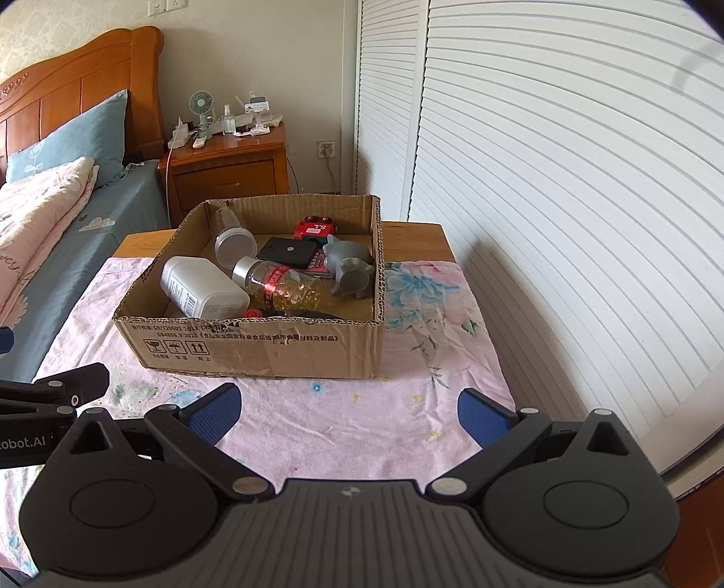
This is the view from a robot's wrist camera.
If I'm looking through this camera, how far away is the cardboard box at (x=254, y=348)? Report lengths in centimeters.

27.6 cm

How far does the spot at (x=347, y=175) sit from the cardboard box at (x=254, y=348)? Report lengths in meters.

1.462 m

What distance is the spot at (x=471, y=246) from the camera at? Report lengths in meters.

0.584 m

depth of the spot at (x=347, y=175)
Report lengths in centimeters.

155.9 cm

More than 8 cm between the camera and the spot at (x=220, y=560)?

no

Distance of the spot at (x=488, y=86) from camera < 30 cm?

no

